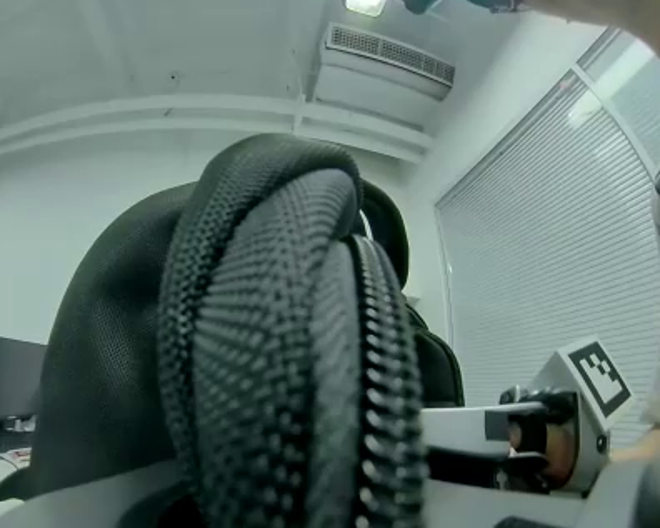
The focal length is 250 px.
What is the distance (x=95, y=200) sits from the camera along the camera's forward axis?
136.9 centimetres

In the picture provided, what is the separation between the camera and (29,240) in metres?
1.070

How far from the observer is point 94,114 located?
1194mm

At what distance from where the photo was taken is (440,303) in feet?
5.211

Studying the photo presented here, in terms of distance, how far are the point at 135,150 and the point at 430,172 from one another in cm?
223.9

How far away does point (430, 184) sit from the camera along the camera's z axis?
1863 millimetres

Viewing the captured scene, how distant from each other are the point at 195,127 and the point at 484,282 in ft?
6.591

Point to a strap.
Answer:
(289, 452)

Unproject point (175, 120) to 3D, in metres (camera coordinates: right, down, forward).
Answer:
(-0.965, -1.049, 1.470)

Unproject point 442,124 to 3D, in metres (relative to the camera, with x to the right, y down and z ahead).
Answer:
(0.817, -0.995, 1.767)

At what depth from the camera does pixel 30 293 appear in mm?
944

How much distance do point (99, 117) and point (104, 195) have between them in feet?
1.946

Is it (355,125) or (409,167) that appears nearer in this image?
(355,125)

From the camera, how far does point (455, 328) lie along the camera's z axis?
4.839 ft

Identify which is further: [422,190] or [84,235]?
[422,190]

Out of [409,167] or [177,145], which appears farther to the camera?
[409,167]

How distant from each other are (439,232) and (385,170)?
31.91 inches

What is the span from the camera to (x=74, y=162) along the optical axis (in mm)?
1439
